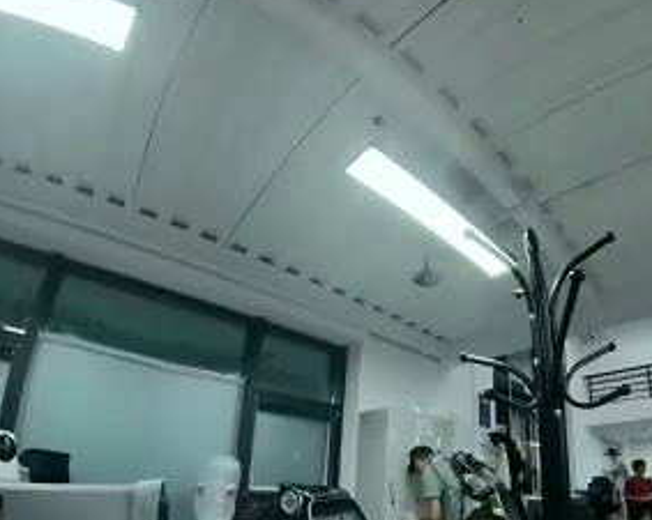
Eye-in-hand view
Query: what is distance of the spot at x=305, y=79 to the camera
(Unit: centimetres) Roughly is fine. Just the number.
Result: 174
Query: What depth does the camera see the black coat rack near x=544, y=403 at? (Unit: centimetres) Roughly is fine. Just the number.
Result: 48
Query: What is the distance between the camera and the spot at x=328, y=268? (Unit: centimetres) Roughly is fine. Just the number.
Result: 304
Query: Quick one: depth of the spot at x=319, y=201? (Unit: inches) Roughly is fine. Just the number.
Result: 95
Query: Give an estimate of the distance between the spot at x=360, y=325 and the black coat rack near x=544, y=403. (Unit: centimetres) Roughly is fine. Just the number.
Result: 295
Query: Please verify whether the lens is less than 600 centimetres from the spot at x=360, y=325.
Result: yep
